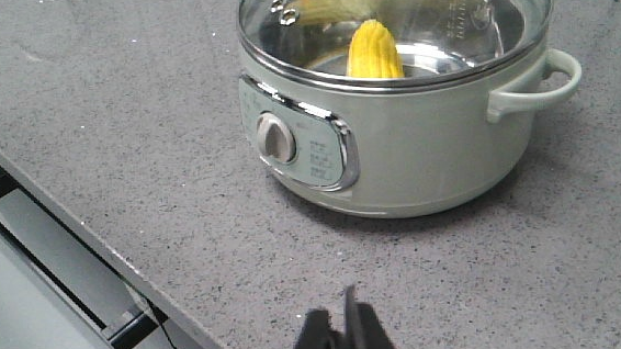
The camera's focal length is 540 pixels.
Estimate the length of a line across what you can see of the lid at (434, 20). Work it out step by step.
Real size ≈ 22.5 cm
Opposite edges: (238, 20), (546, 20)
Apparent size = 546 - 238 = 308 px
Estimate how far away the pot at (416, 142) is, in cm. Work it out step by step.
Real size ≈ 23.4 cm
Opposite edges: (239, 83), (577, 83)
Apparent size = 577 - 239 = 338 px
Distance from the camera = focal length · real size / apparent size = 540 · 23.4 / 338 = 37.4 cm
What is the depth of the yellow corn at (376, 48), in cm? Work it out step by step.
Real size ≈ 4.1 cm
Opposite edges: (349, 48), (395, 48)
Apparent size = 395 - 349 = 46 px
Distance from the camera = focal length · real size / apparent size = 540 · 4.1 / 46 = 48.1 cm
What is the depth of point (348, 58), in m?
0.509
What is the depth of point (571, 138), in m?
0.500
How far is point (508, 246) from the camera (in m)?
0.416
